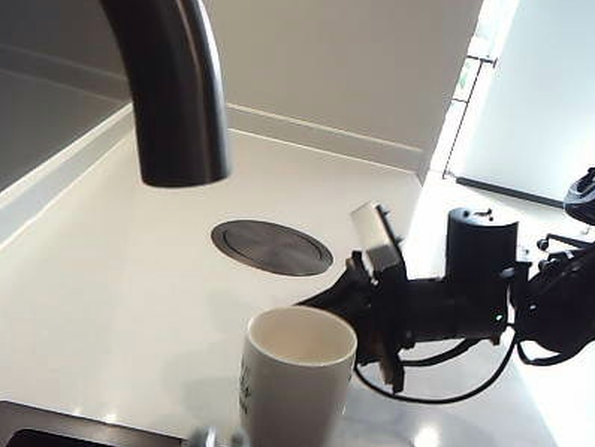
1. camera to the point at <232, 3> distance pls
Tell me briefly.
Depth: 1348 millimeters.
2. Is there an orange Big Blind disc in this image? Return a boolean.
false
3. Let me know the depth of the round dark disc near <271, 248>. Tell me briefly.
Maybe 905 millimeters.
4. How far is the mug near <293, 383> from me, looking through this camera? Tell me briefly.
Roughly 498 millimeters from the viewpoint.
